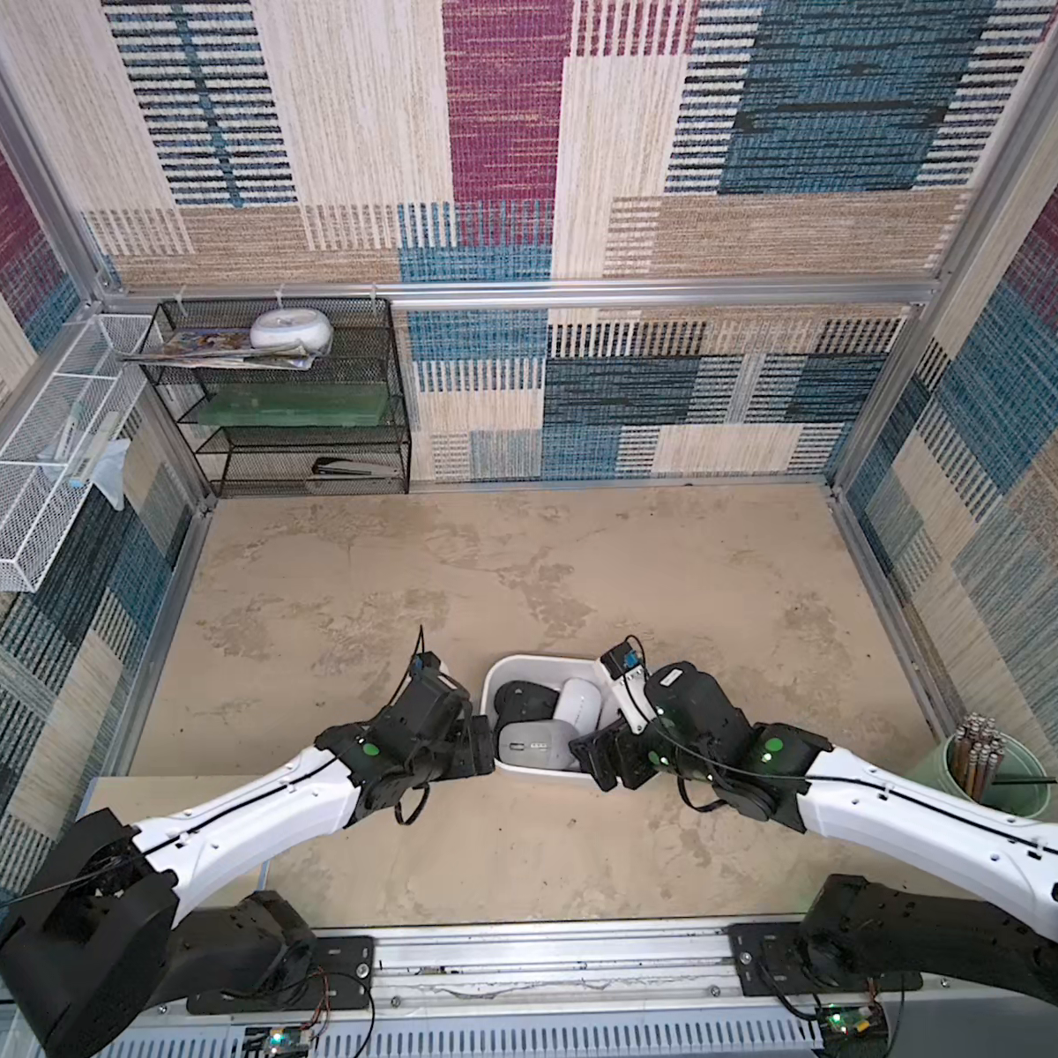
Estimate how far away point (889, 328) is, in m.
1.03
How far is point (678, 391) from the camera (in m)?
1.13
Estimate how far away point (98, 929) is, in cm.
45.1
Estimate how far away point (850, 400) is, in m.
1.14
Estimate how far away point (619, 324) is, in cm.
103.0
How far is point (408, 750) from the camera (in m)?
0.65
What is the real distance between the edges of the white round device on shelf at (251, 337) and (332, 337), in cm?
10.7
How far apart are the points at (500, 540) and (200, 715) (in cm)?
53.4
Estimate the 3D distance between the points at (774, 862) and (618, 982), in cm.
24.1
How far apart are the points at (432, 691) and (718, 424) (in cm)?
78.0
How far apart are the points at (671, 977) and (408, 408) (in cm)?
88.3
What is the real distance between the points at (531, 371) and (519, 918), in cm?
78.9
